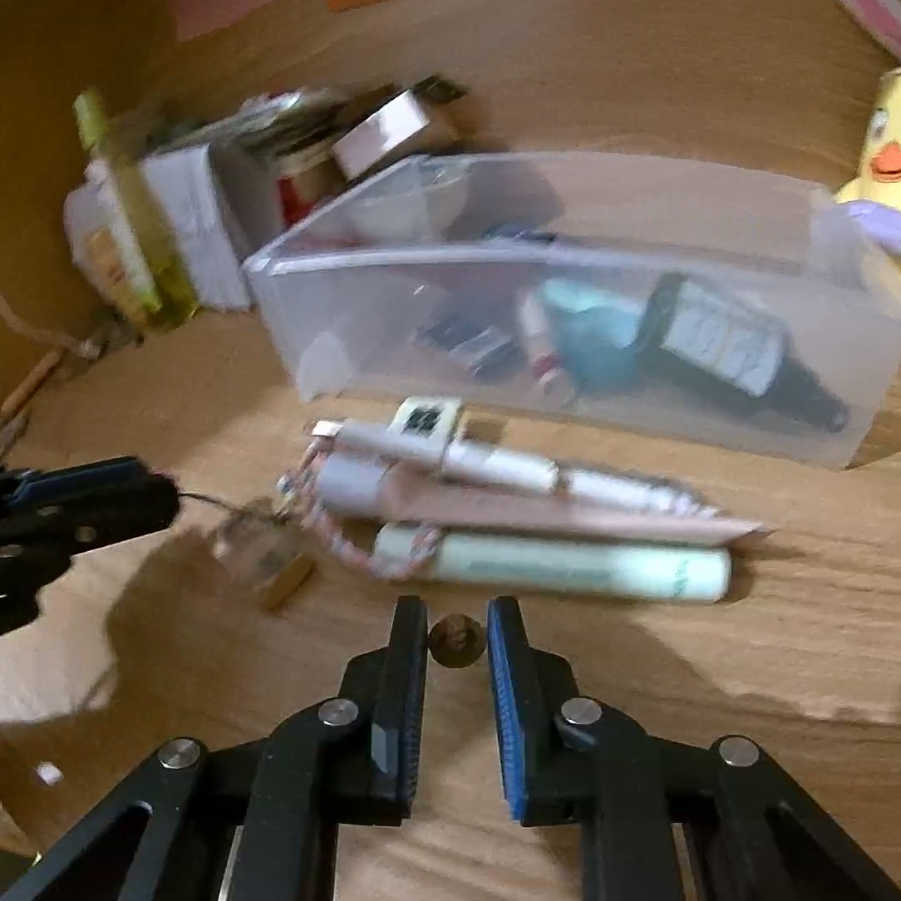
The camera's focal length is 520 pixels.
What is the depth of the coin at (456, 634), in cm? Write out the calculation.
True span ≈ 1.3 cm
Opposite edges: (456, 613), (456, 668)
Span in pixels = 668 − 613 = 55 px
Depth = focal length × true span ÷ span in pixels = 520 × 1.3 ÷ 55 = 12.3 cm
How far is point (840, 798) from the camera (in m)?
0.088
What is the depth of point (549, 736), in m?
0.073
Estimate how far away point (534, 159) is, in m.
0.253
